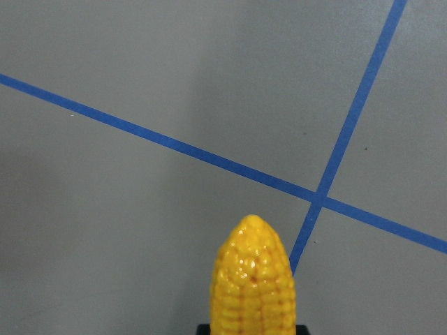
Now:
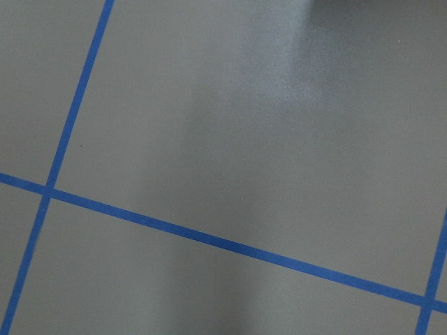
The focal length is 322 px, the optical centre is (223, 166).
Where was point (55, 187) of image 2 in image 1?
[328, 195]
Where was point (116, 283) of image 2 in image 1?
[397, 312]
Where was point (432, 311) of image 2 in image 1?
out of view
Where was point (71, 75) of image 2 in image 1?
[359, 60]
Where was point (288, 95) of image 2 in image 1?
out of view
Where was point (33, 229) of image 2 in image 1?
[297, 240]
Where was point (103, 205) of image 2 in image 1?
[388, 222]
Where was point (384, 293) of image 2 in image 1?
out of view
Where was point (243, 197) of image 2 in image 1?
out of view
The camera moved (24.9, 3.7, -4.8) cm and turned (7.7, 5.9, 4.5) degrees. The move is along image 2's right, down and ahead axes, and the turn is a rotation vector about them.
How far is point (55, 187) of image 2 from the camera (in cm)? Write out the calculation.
Same point in image 1: (328, 195)
Lens distortion: small
With the camera's turn undone = (328, 195) rotated by (-7.7, -5.9, -4.5) degrees = (298, 231)
Parallax in x = 298 - 55 = 243 px
Pixels from centre = 298 - 223 = 75 px
Depth = (focal length * move right - pixels from centre * move ahead) / parallax = (322 * 24.9 - 75 * (-4.8)) / 243 = (8017.8 - (-360)) / 243 = 8377.8 / 243 = 34.5 cm
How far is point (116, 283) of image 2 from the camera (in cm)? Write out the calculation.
Same point in image 1: (397, 312)
Lens distortion: small
With the camera's turn undone = (397, 312) rotated by (-7.7, -5.9, -4.5) degrees = (379, 345)
Parallax in x = 379 - 116 = 263 px
Pixels from centre = 379 - 223 = 156 px
Depth = (focal length * move right - pixels from centre * move ahead) / parallax = (322 * 24.9 - 156 * (-4.8)) / 263 = (8017.8 - (-748.8)) / 263 = 8766.6 / 263 = 33.3 cm
